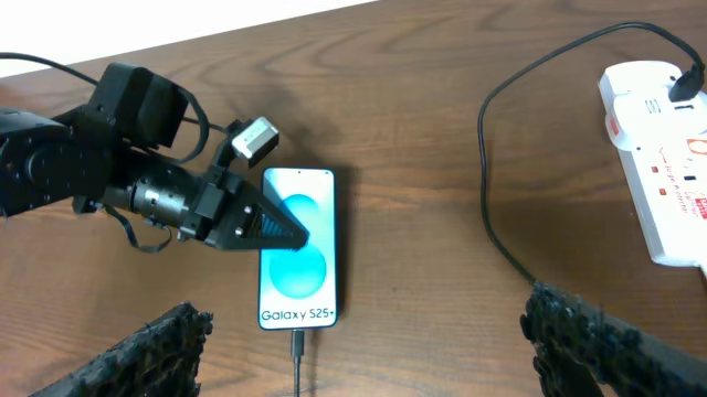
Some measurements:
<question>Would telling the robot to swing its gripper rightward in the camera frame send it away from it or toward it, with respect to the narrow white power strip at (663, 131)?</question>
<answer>toward it</answer>
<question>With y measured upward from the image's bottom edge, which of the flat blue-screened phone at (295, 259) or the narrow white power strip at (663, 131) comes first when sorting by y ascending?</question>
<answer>the flat blue-screened phone</answer>
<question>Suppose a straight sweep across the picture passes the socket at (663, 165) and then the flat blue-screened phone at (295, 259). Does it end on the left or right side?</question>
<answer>left</answer>
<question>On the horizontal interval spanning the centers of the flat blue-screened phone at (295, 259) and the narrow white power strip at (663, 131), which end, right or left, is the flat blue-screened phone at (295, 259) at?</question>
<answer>left</answer>
